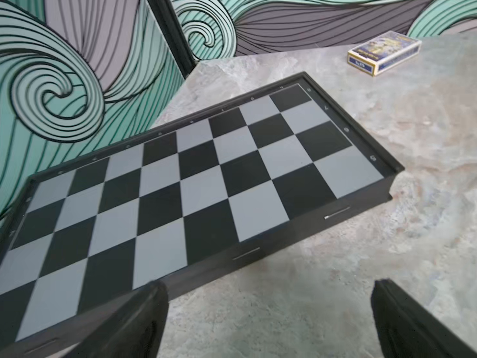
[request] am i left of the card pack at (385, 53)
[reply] yes
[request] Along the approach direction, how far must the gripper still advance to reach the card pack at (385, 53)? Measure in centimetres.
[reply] 30.2
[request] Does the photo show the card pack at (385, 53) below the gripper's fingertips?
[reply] no
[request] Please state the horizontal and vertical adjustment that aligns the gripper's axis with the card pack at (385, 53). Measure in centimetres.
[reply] right by 17.5, then up by 8.2
